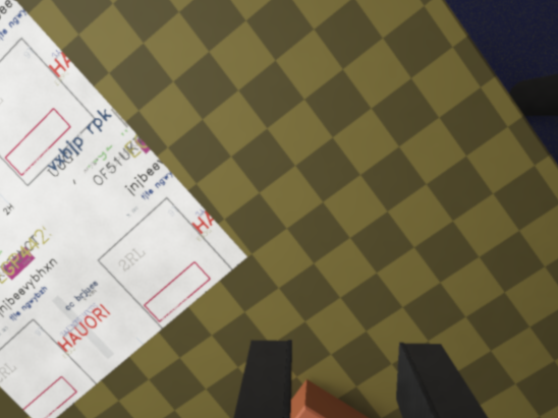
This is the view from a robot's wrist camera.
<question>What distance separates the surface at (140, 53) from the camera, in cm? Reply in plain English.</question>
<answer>The depth is 29.5 cm.</answer>
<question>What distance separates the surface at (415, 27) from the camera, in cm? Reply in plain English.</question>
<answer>The depth is 27.6 cm.</answer>
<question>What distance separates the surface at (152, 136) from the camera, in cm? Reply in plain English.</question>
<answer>The depth is 30.5 cm.</answer>
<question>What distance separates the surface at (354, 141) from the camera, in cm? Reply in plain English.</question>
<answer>The depth is 29.2 cm.</answer>
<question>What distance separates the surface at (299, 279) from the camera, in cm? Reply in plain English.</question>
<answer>The depth is 31.3 cm.</answer>
